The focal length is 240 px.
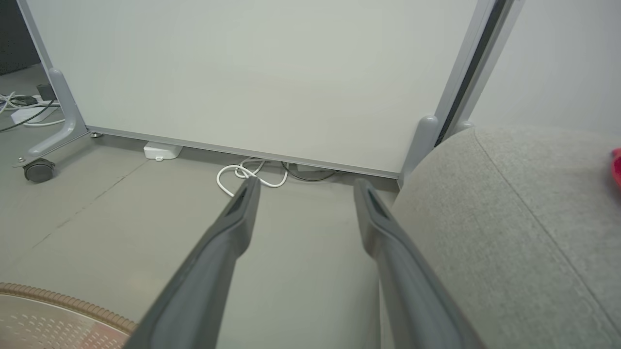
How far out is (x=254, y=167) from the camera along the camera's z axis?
0.713m

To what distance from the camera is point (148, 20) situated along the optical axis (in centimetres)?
49.2

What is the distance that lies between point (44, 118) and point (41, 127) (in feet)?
0.238

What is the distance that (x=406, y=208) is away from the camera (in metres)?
0.285

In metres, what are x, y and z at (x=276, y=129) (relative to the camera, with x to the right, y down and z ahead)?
(-0.079, -0.110, 0.600)

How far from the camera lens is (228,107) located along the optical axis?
0.585 m

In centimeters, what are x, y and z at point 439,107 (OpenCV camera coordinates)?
(28.5, -14.2, 50.9)

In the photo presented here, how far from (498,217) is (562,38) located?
19.20 inches

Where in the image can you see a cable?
(243, 175)

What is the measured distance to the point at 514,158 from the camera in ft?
0.617

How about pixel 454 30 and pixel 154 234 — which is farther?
pixel 154 234

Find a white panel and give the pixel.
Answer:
(243, 72)

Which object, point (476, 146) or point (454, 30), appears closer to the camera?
point (476, 146)

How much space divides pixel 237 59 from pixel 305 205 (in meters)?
0.375

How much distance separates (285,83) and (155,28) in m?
0.302

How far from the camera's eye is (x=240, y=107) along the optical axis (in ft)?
1.902

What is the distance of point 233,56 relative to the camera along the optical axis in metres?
0.511

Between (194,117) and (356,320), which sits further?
(194,117)

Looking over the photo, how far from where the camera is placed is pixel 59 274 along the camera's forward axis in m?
0.409
